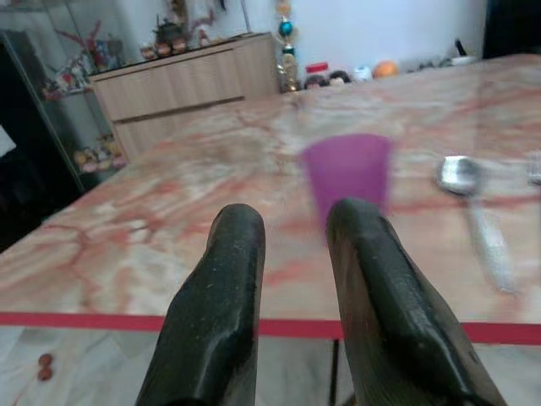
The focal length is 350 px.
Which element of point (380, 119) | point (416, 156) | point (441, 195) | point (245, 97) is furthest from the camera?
point (245, 97)

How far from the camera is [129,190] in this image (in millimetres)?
527

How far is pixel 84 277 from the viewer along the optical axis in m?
0.332

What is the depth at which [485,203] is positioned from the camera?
30.5 centimetres

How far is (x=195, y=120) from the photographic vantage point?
2.941ft

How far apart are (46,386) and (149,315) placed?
124.5 centimetres

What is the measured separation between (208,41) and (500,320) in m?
1.409

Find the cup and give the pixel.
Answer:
[347,169]

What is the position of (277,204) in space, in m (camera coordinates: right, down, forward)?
(0.005, -0.001, 0.385)

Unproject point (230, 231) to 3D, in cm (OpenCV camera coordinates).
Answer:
(-1.1, 0.7, 8.6)

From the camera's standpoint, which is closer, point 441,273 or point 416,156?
point 441,273

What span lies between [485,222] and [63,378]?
54.92 inches

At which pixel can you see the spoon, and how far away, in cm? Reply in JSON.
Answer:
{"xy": [461, 173], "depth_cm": 33.3}

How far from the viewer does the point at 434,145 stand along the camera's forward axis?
44.6 centimetres

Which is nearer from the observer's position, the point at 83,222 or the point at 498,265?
the point at 498,265

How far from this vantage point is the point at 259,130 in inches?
27.18

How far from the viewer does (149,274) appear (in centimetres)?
31.4

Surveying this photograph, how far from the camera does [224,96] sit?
117.3cm

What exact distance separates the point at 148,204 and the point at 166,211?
4.7 cm
